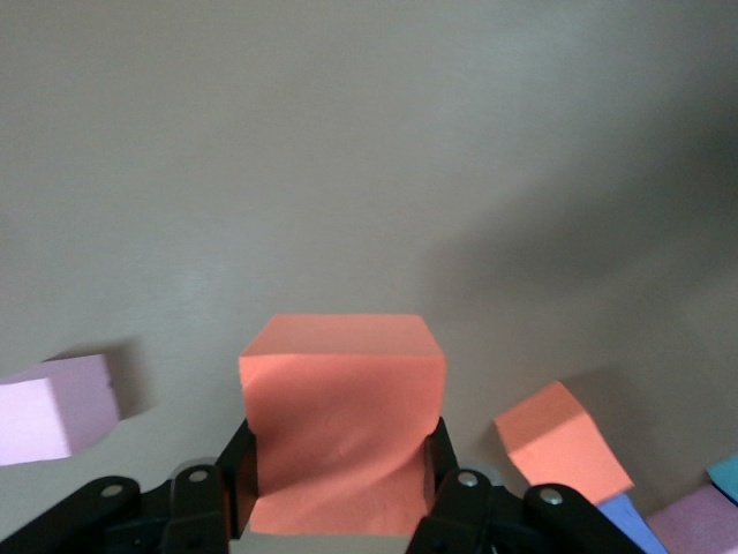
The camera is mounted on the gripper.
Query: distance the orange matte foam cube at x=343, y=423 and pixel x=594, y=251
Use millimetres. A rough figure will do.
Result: Going straight from the orange matte foam cube at x=343, y=423 to pixel x=594, y=251 covers 274 mm.
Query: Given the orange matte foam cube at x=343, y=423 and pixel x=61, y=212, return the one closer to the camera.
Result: Comparing the orange matte foam cube at x=343, y=423 and pixel x=61, y=212, the smaller distance from the camera belongs to the orange matte foam cube at x=343, y=423.
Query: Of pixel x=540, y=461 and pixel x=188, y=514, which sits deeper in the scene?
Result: As for pixel x=540, y=461 and pixel x=188, y=514, the farther away is pixel x=540, y=461.
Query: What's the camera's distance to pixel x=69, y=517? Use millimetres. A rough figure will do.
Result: Pixel x=69, y=517 lies at roughly 96 mm from the camera.
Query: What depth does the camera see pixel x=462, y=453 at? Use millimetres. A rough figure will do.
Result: Pixel x=462, y=453 lies at roughly 367 mm from the camera.
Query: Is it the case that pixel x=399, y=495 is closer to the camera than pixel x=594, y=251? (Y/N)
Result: Y
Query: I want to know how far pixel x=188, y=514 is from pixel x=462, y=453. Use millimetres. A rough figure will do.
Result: In the real scene, pixel x=188, y=514 and pixel x=462, y=453 are separated by 308 mm, point to point.
